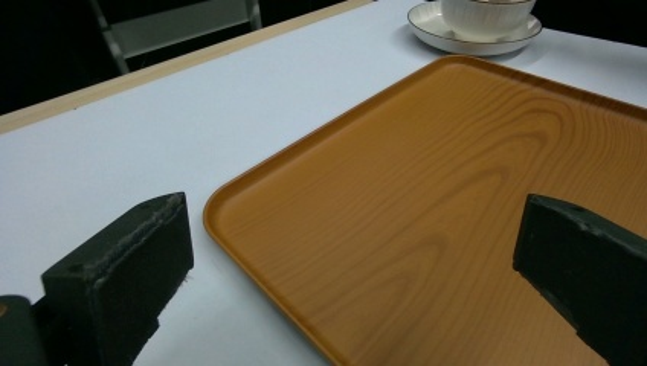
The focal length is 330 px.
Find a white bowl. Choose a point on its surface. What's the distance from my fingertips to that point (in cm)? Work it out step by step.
Where the fingertips would meet: pixel (351, 205), depth ≈ 11.4 cm
White bowl: pixel (481, 20), depth ≈ 41.4 cm
Ahead = object depth − fingertip depth = 41.4 − 11.4 = 30.0 cm
Right of the fingertips ≈ 18.9 cm
Down from the fingertips ≈ -21.2 cm
Distance = √(ahead² + right² + down²) = √(30.0² + 18.9² + (-21.2)²) = 41.3 cm
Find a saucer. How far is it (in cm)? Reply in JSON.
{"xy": [429, 28], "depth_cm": 48.4}
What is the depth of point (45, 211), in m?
0.26
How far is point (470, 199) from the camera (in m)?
0.26
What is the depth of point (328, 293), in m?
0.21
